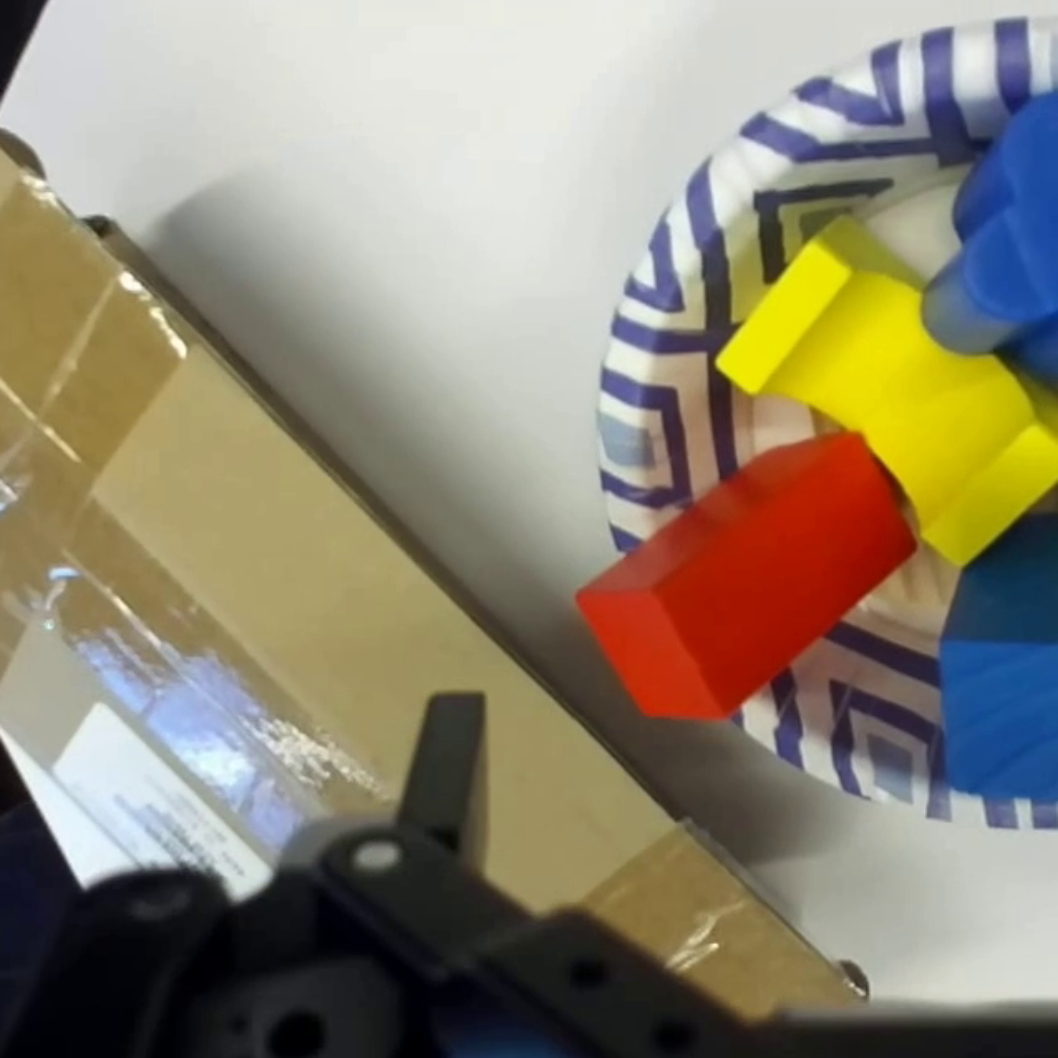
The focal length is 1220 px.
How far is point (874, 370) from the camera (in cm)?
22.7
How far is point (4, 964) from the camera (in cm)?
205.1
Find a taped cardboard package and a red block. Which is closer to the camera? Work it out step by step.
Taped cardboard package: pixel (110, 533), depth ≈ 26.9 cm
Red block: pixel (722, 599), depth ≈ 22.0 cm
Depths: 22.0 < 26.9
Closer to the camera: red block
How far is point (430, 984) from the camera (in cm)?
9.7
